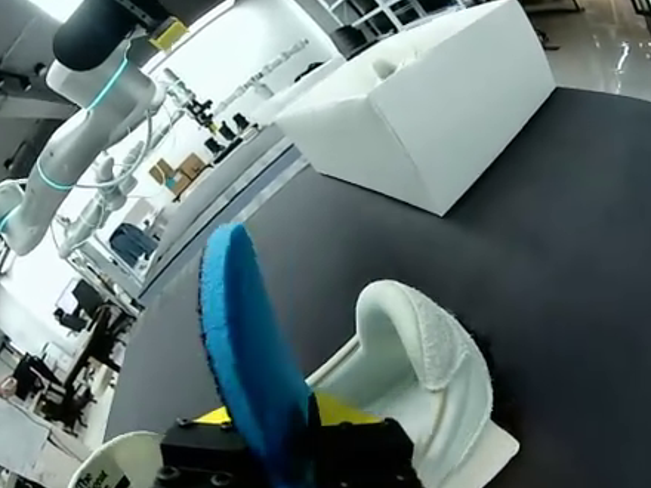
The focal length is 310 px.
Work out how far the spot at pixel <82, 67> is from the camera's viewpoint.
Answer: It's 0.20m away.
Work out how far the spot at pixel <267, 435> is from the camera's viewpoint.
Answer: It's 0.07m away.
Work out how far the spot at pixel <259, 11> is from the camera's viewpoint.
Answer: It's 3.58m away.
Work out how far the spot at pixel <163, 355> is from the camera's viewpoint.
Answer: It's 0.50m away.
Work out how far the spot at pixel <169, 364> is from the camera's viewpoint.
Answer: It's 0.45m away.
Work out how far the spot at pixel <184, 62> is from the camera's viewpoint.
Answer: It's 3.55m away.
